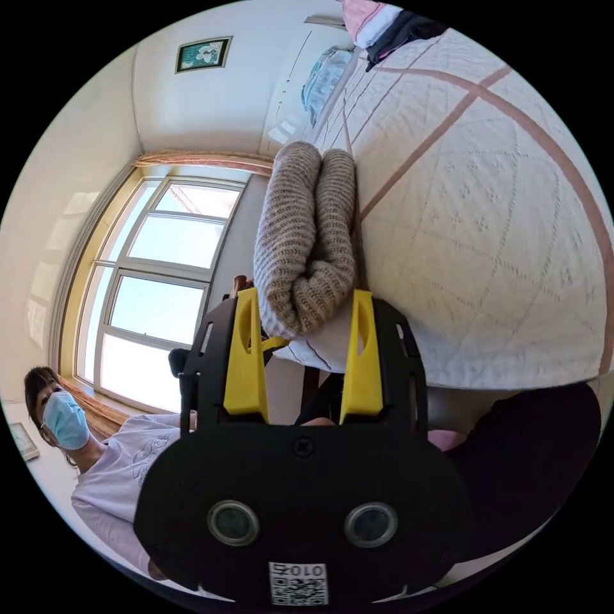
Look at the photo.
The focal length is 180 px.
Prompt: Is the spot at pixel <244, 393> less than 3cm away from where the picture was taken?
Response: no

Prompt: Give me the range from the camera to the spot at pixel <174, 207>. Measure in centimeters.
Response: 175.9cm

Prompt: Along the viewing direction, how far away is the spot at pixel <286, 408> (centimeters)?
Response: 161.8cm

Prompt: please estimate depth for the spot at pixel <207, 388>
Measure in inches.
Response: 2.5in

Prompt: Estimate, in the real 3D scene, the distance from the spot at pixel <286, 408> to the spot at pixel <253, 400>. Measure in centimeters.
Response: 180.5cm

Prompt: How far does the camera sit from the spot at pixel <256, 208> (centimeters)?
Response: 176.8cm

